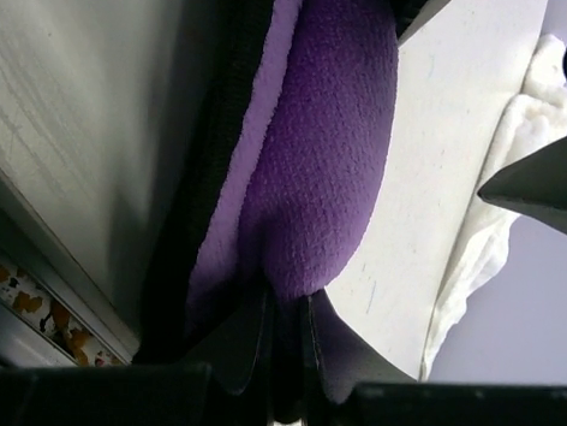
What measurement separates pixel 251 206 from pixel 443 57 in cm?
22.8

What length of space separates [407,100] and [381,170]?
14.8 centimetres

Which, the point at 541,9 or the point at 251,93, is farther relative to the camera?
the point at 541,9

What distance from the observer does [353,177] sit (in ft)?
0.402

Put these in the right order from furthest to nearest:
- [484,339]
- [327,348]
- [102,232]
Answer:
[484,339], [102,232], [327,348]

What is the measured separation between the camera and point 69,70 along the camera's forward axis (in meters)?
0.090

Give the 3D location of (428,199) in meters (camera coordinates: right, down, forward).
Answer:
(0.117, -0.011, 0.380)

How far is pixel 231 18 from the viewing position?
0.403 ft

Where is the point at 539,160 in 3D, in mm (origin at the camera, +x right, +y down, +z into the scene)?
(77, -16, 140)

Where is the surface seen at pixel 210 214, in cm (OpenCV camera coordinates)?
(-1.8, 0.1, 11.7)

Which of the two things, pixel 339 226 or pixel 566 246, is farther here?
pixel 566 246

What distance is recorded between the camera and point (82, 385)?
0.110 ft

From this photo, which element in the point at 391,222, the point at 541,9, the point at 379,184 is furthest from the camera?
the point at 541,9

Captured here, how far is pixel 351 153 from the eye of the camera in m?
0.121

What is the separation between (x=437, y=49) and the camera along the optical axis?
0.284 meters

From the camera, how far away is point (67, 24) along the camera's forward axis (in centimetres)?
8.7

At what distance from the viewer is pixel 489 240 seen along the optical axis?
60.7cm

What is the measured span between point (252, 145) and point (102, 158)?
0.035 m

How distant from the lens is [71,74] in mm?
90

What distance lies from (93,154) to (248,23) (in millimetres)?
47

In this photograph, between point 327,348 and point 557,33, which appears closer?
point 327,348

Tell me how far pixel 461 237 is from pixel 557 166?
0.467 meters

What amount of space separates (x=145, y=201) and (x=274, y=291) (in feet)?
0.133
